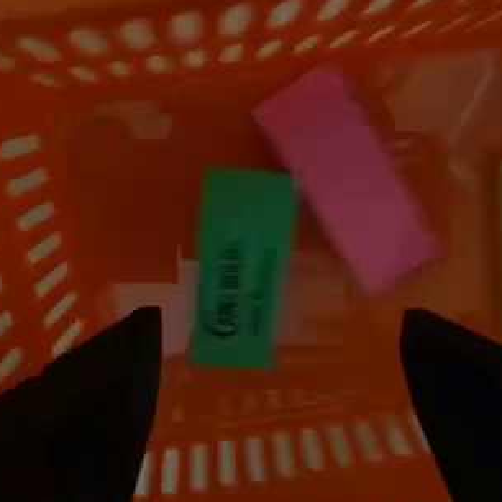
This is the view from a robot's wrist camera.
how far is the green eraser seen at (246, 196) from the pink eraser seen at (312, 120) in real life
Measure in metres.
Answer: 0.021 metres
What's the minimum gripper opening that fits around the green eraser seen at (246, 196)?
(A) 0.036 metres
(B) 0.019 metres
Answer: B
Width of the pink eraser seen at (312, 120) please.
(A) 0.019 metres
(B) 0.036 metres
Answer: A
What is the depth value of the pink eraser seen at (312, 120)?
(A) 0.235 metres
(B) 0.111 metres
Answer: B
What would a ruler say the pink eraser seen at (312, 120) is, lengthwise?
(A) 0.050 metres
(B) 0.024 metres
Answer: A
